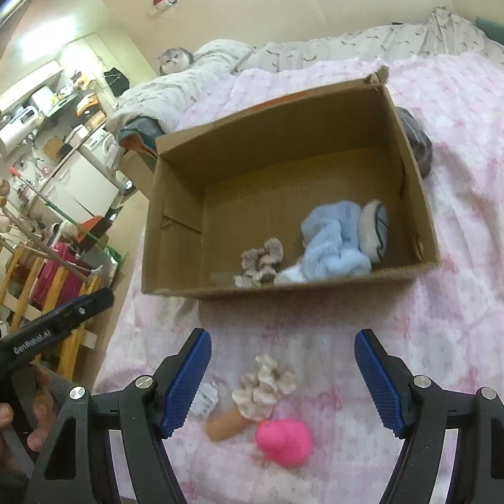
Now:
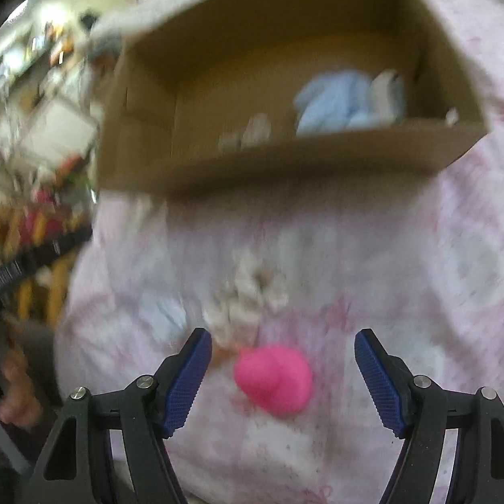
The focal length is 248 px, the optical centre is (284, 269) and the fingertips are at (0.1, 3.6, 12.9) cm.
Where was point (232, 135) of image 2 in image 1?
[252, 252]
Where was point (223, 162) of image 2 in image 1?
[248, 290]
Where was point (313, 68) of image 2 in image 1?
[317, 187]
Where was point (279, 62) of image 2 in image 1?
[290, 181]
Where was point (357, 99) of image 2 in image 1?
[350, 229]
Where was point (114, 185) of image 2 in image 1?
[157, 293]
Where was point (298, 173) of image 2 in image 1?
[304, 291]
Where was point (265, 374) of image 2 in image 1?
[277, 437]
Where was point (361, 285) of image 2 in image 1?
[348, 377]
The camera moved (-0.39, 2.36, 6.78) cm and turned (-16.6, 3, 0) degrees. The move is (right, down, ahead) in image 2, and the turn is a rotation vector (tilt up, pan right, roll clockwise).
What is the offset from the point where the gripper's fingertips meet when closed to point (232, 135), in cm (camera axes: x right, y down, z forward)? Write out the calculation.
In image 1: (252, 252)
Lens distortion: too large to triangulate
Depth ≈ 21.7 cm
Right of the camera ≈ -5.2 cm
Down from the camera ≈ -13.4 cm
From the fingertips = (right, down, depth) - fingertips = (-5.2, -13.4, 21.7) - (0.1, 3.6, 12.9) = (-5.3, -17.0, 8.8) cm
Would the fingertips close on that exact spot? no
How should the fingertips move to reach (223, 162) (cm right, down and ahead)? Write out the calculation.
In image 1: (248, 290)
Lens distortion: too large to triangulate
Depth ≈ 14.2 cm
Right of the camera ≈ -3.9 cm
Down from the camera ≈ -6.7 cm
From the fingertips = (right, down, depth) - fingertips = (-3.9, -6.7, 14.2) - (0.1, 3.6, 12.9) = (-4.0, -10.3, 1.3) cm
Would the fingertips close on that exact spot? no
